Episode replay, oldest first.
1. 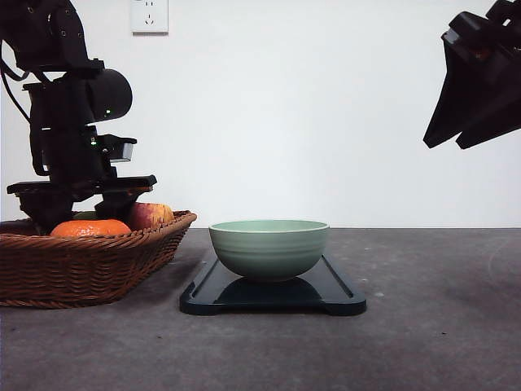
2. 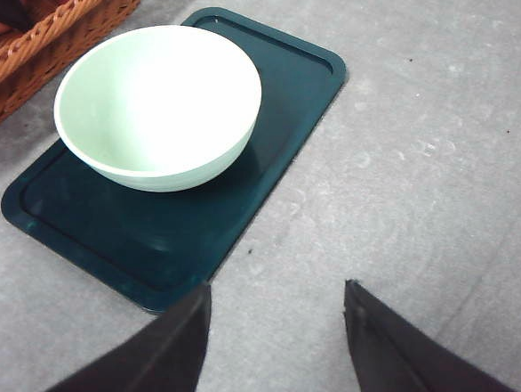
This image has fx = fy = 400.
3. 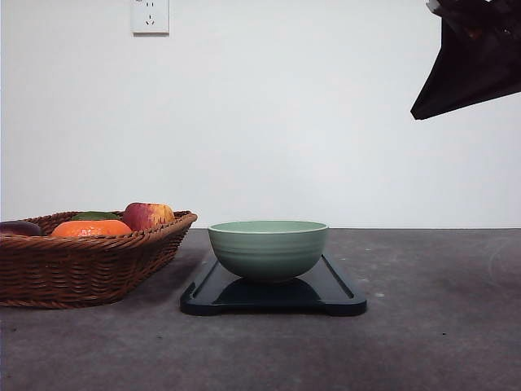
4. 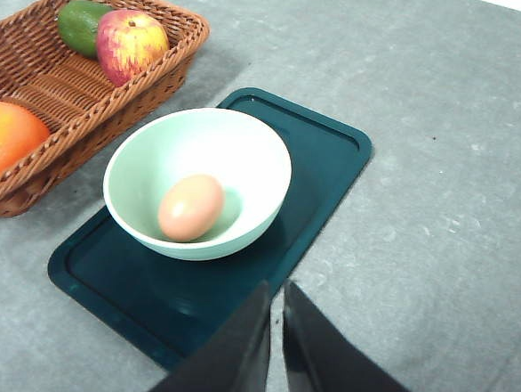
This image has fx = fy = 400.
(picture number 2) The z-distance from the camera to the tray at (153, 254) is 0.277 m.
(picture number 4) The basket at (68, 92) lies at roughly 0.437 m from the camera.
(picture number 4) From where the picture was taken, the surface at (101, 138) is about 0.378 m away.
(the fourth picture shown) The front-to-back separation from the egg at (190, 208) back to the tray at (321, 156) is 0.078 m.
